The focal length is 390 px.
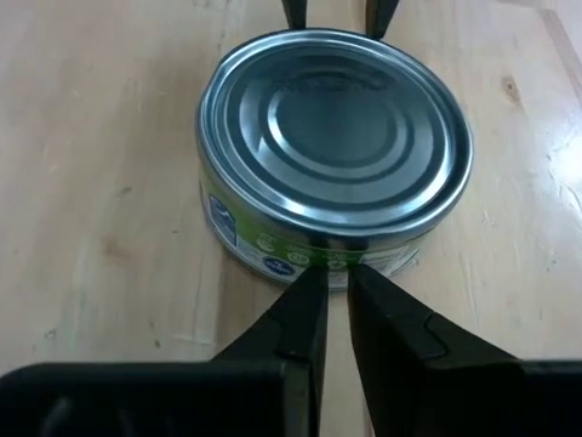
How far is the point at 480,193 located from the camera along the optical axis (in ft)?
0.54

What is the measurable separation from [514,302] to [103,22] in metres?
0.22

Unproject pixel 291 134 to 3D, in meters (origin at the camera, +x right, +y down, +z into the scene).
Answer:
(0.000, -0.025, 0.116)

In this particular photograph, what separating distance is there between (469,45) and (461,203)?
108 millimetres

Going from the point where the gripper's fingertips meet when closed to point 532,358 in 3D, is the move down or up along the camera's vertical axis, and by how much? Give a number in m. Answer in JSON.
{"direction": "down", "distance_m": 0.030}

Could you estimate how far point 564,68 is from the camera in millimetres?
213

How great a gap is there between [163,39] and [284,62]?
9.1 cm

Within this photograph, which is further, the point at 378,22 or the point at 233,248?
the point at 378,22

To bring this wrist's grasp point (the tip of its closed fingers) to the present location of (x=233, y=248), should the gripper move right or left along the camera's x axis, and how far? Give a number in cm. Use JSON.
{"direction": "left", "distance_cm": 3.3}

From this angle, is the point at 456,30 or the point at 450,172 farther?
the point at 456,30

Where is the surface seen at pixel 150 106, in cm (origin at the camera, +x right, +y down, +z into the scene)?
(-5.9, -4.7, 16.7)

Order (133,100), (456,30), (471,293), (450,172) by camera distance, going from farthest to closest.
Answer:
(456,30) > (133,100) > (471,293) > (450,172)

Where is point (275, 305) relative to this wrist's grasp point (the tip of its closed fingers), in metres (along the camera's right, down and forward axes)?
(-0.018, -0.001, -0.030)

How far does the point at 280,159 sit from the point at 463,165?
0.06 meters

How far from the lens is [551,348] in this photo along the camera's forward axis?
13.4 centimetres

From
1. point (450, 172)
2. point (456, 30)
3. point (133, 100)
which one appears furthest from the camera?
point (456, 30)

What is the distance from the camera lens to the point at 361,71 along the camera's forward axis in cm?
12.9

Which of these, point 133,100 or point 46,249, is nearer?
point 46,249

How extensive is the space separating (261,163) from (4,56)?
5.56 inches

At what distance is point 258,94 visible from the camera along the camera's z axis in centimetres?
12.1

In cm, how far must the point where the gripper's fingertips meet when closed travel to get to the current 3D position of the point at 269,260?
2.3

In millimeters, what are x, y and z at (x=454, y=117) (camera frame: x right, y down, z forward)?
(52, -32, 124)

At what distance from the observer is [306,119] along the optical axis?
4.66 inches

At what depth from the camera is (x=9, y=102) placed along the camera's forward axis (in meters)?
0.16

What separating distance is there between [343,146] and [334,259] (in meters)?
0.03

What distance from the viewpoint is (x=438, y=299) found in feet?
0.46

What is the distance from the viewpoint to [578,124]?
0.629 feet
